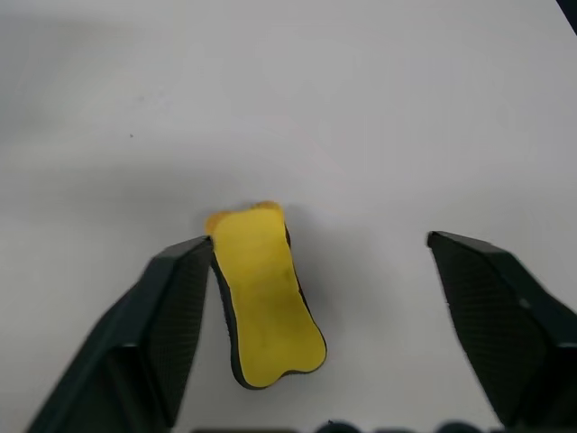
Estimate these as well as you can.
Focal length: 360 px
Need to know if the point at column 547, row 334 is further from the camera than the eraser at column 264, row 293.
Answer: Nope.
How far is the point at column 494, row 373 to the eraser at column 264, row 293? No need to be exact.
Answer: 9 cm.
Give me the range from the camera to the point at column 511, row 381. No need to be exact.
Answer: 7 cm.
Distance of the point at column 494, row 373 from camera < 4 cm?
Answer: Nope.
Need to know the nearer one: the point at column 350, row 241 or the point at column 119, row 309.
Answer: The point at column 119, row 309.
Between the point at column 460, row 299 and the point at column 230, row 173, how far is it? No need to be exact.
Answer: 13 cm.
Does the point at column 230, row 173 or the point at column 460, row 299 sit farther from the camera?
Answer: The point at column 230, row 173.
